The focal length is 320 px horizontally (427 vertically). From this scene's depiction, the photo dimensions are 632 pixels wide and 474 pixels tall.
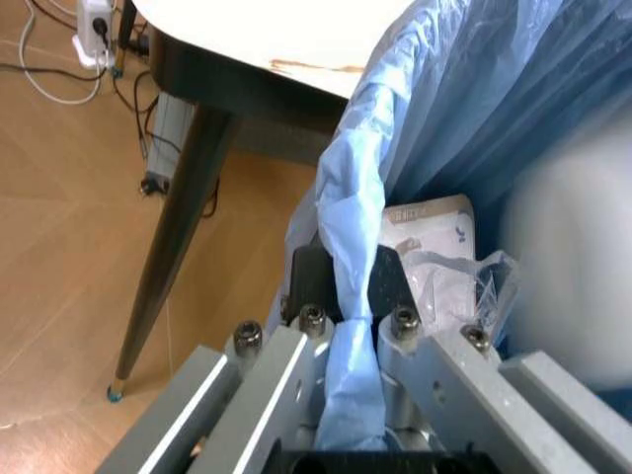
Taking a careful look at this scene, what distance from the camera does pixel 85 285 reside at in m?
0.76

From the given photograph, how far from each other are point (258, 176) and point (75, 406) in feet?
2.41

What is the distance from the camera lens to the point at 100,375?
0.71 metres

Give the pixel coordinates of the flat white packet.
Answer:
(431, 229)

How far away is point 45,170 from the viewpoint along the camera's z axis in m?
0.81

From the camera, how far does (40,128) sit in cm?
84.1

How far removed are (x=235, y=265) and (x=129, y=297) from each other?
0.30 meters

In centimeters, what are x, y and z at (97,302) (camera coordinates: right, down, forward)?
(-52.2, 11.2, 76.2)

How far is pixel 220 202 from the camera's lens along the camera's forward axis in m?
1.05

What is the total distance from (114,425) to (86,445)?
5.3 centimetres

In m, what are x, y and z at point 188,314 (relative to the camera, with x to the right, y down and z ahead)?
(-0.341, 0.151, 0.863)

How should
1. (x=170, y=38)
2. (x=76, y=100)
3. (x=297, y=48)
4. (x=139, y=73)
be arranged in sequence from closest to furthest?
(x=170, y=38), (x=297, y=48), (x=76, y=100), (x=139, y=73)

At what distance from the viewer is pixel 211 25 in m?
0.19

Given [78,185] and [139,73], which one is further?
[139,73]

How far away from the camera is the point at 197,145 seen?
0.33 meters

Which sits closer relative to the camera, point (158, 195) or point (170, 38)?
point (170, 38)

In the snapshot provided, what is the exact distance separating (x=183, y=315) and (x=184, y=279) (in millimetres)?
78

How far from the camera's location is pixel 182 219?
1.305 feet
